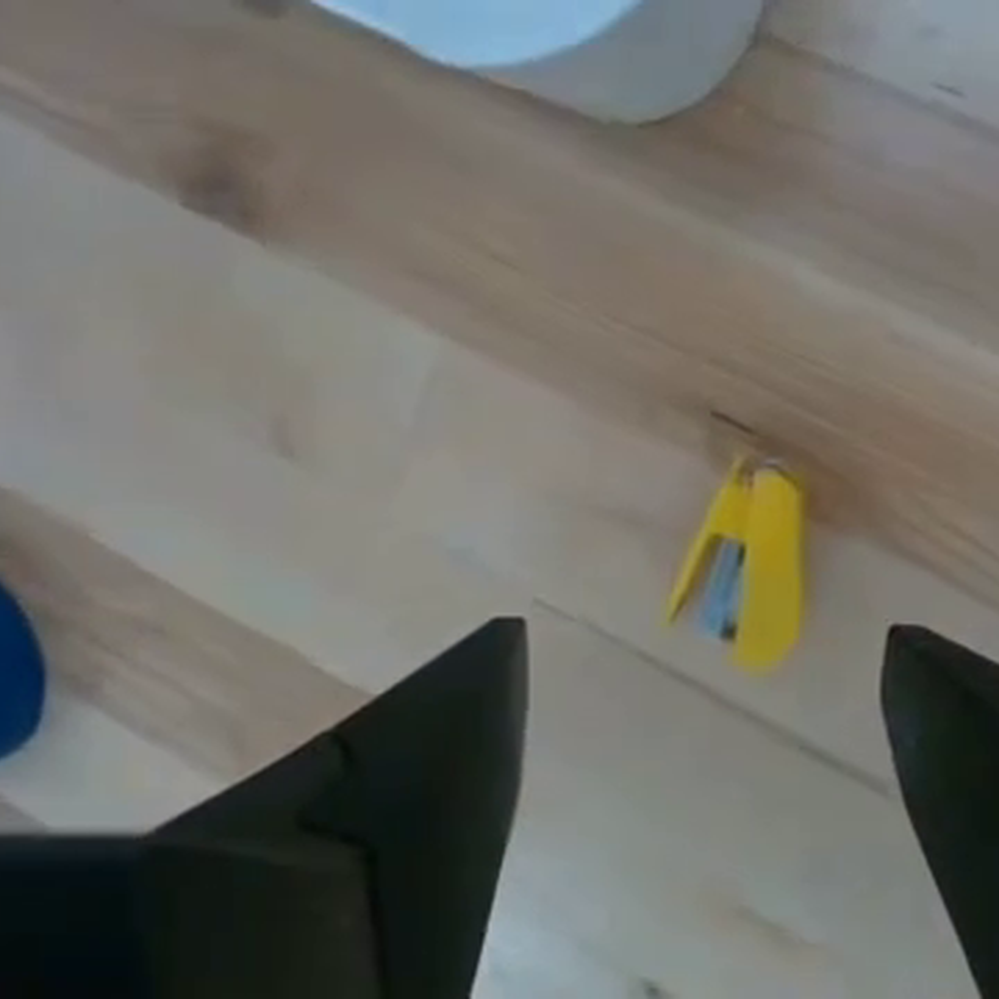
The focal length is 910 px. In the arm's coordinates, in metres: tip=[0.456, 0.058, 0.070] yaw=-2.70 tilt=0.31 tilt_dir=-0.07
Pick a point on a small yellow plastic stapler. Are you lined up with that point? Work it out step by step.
Small yellow plastic stapler: at (739, 564)
Going straight down, the gripper lands at: (776, 540)
Error right in the image ≈ -0.007 m
Error up in the image ≈ -0.006 m
Image right, in the arm's axes = (cos(yaw), sin(yaw)) = (cos(-2.70), sin(-2.70)) = (-0.904, -0.427)
Image up, in the arm's axes = (-sin(yaw), cos(yaw)) = (0.427, -0.904)
Move = error right · image right + error up · image up = -0.007 · (-0.904, -0.427) + (-0.006) · (0.427, -0.904) = (0.004, 0.008) m
New position = tip + move = (0.456, 0.058) + (0.004, 0.008) = (0.460, 0.066) m
Length of the move = √(0.004² + 0.008²) = 0.009 m
Lined up (within 0.02 m)? 0.009 < 0.02, so yes
